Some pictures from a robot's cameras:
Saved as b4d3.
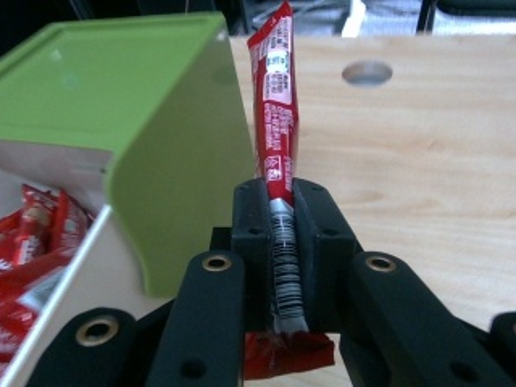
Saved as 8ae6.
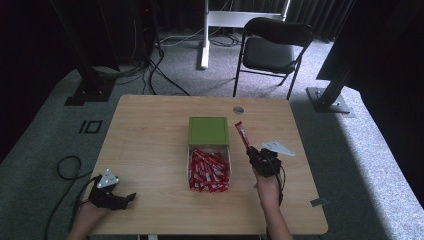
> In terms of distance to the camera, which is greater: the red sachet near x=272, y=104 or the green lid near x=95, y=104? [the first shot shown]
The green lid.
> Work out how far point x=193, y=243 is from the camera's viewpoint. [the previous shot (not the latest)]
Around 196 mm.
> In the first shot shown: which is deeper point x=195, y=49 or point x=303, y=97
Point x=303, y=97.
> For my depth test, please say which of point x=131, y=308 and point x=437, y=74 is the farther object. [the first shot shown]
Point x=437, y=74.
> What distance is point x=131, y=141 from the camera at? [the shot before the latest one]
Around 134 mm.
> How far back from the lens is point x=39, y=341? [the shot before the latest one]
Around 102 mm.
